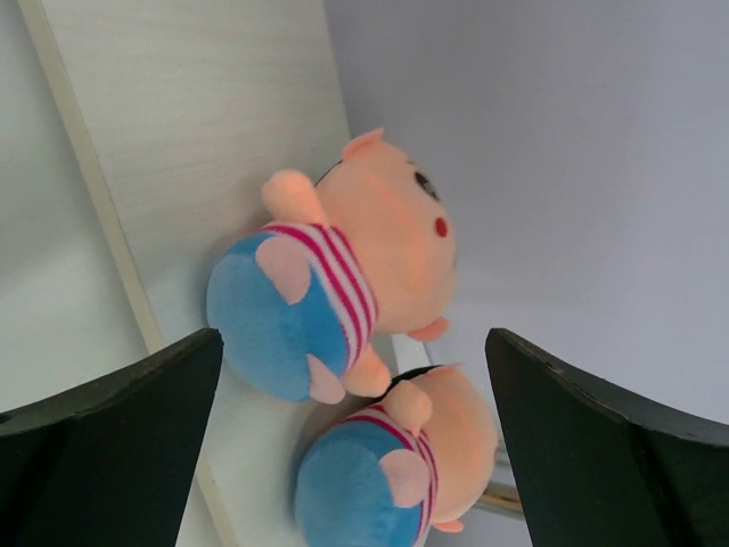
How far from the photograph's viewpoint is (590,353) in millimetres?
507

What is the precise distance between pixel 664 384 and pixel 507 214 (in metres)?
0.260

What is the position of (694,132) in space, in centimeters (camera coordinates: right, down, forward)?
(25.8, -11.3, 34.4)

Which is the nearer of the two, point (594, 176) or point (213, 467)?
point (213, 467)

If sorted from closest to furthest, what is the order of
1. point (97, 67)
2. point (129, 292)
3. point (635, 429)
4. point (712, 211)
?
1. point (635, 429)
2. point (97, 67)
3. point (129, 292)
4. point (712, 211)

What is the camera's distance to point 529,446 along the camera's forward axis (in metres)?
0.114

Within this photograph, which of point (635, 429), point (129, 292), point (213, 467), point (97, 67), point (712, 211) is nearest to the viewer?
point (635, 429)

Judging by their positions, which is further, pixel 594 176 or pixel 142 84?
pixel 594 176

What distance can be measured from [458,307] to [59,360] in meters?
0.431

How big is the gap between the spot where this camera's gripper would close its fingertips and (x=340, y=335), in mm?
69

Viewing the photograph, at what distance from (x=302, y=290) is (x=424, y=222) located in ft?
0.277

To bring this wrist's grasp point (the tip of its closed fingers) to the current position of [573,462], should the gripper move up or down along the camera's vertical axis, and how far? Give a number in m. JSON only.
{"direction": "down", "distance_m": 0.017}

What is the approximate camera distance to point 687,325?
435 mm

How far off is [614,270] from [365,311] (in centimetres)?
32.2

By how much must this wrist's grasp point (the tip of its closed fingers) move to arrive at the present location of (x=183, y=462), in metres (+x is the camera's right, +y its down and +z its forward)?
(-0.044, 0.029, -0.031)

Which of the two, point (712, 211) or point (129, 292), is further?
point (712, 211)

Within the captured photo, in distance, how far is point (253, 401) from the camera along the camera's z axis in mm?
262

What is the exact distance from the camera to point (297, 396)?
0.221 m

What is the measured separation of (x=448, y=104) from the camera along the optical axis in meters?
0.421

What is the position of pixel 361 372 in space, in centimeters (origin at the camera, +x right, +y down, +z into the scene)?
(-0.2, 5.4, 25.3)

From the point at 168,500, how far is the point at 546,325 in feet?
1.583

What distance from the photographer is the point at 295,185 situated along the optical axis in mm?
219

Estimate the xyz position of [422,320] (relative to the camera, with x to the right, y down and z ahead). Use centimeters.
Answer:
(3.5, 2.6, 27.1)

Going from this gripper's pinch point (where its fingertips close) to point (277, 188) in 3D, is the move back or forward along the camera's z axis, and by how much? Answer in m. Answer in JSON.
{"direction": "forward", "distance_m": 0.071}

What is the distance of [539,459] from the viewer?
108 mm

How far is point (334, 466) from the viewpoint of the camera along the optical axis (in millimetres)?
260

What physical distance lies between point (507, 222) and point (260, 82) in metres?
0.293
